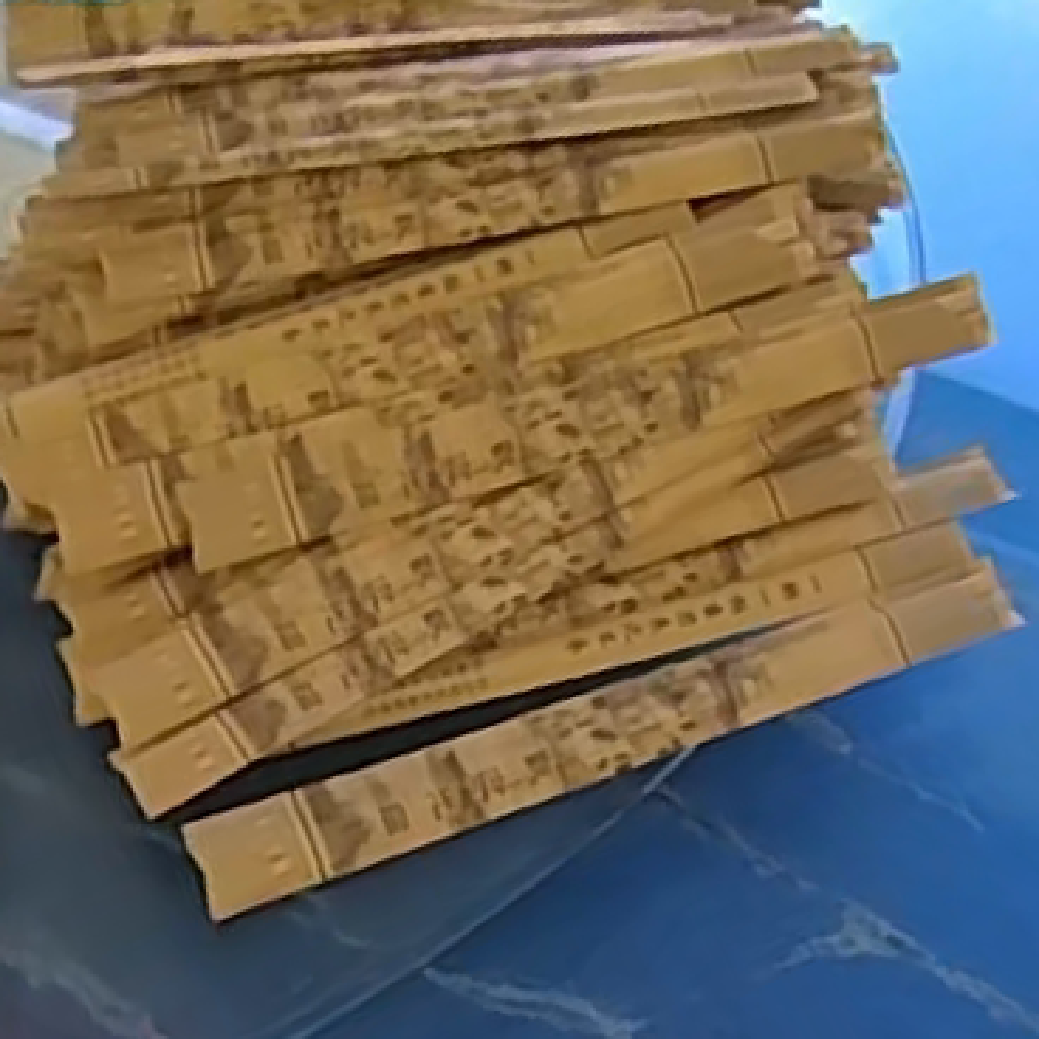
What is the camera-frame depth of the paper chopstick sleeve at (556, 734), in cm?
50.1
